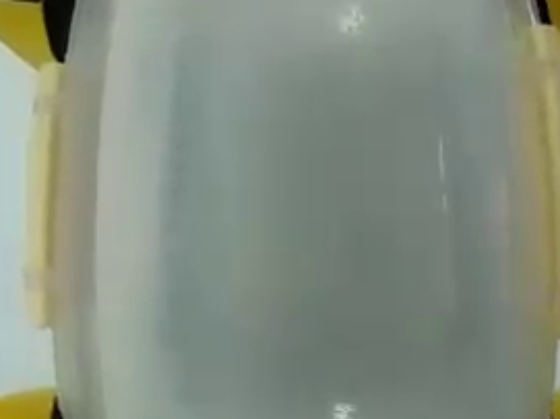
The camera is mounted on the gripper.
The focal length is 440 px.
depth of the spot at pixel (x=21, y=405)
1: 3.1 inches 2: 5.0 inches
1: 3.1 inches
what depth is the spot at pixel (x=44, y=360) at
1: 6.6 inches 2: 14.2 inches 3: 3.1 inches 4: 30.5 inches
1: 6.6 inches
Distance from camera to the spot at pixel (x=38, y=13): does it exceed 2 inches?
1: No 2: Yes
2: Yes
